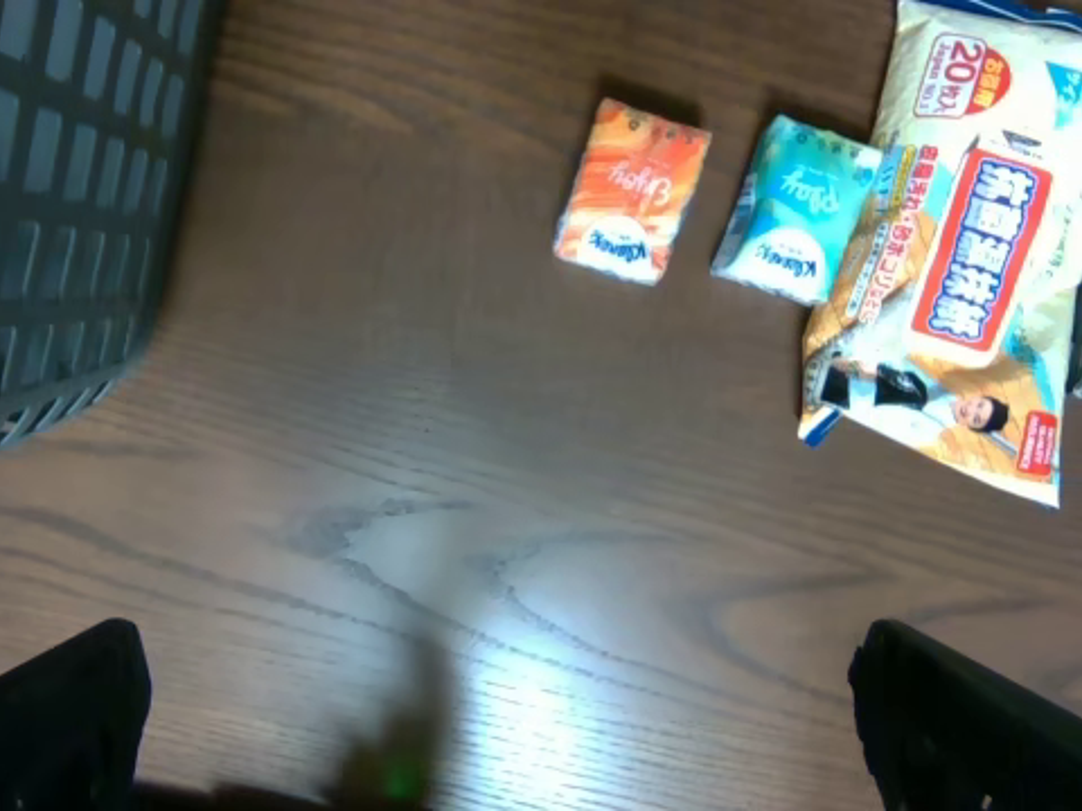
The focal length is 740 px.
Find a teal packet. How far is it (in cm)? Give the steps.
Pixel: (814, 170)
Edges: (767, 290), (827, 132)
Size in pixels = sqrt((827 - 767)**2 + (290 - 132)**2) = 169 px
True size ~ 7.4 cm
Depth = focal length * true size / size in pixels = 740 * 7.4 / 169 = 32.4 cm
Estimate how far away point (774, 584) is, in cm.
38.5
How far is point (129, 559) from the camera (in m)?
0.399
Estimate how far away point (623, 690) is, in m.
0.396
